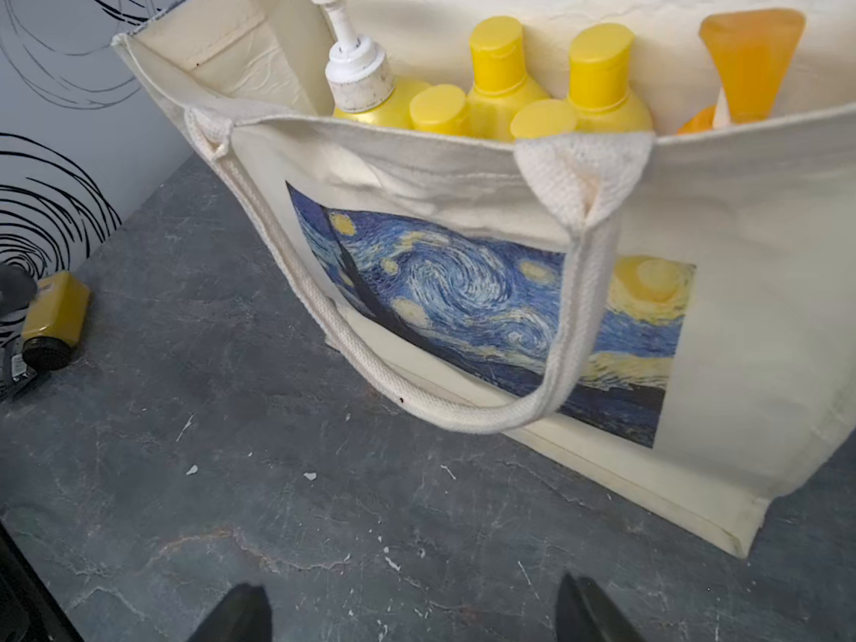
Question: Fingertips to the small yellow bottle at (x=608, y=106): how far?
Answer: approximately 8.8 inches

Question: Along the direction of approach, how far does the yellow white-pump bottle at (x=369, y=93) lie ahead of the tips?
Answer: approximately 9.1 inches

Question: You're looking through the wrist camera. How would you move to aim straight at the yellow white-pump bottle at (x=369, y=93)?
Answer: 1.0 inches to the left / 2.7 inches up

